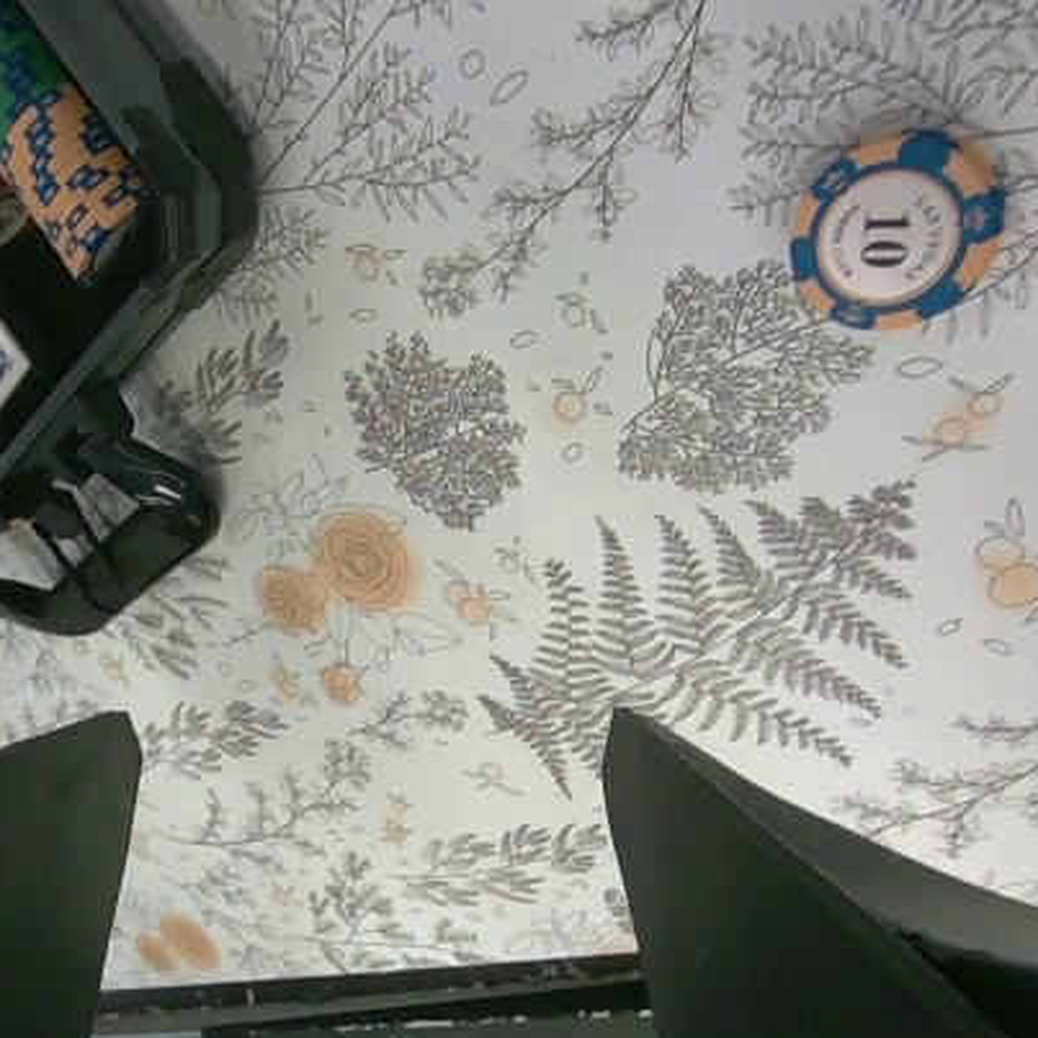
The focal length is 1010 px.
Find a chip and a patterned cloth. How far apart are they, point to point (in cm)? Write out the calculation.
Chip: pixel (897, 225), depth: about 21.5 cm
Patterned cloth: pixel (526, 413), depth: about 29.2 cm
Offset in the image plane: about 7.3 cm
Depth offset = 29.2 - 21.5 = 7.7 cm
Distance = sqrt(offset in the image plane^2 + depth offset^2) = sqrt(7.3^2 + 7.7^2) = 10.6 cm
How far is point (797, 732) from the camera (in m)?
0.30
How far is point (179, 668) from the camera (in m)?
0.43
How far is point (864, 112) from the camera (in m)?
0.22
